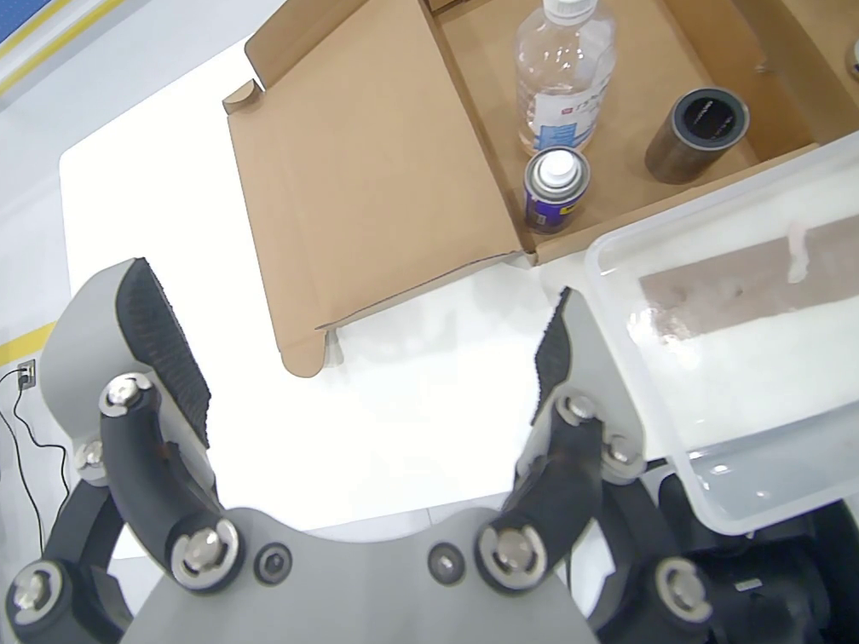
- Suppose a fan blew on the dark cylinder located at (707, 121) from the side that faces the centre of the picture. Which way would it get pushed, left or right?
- Right
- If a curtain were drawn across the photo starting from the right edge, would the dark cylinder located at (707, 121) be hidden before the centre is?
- Yes
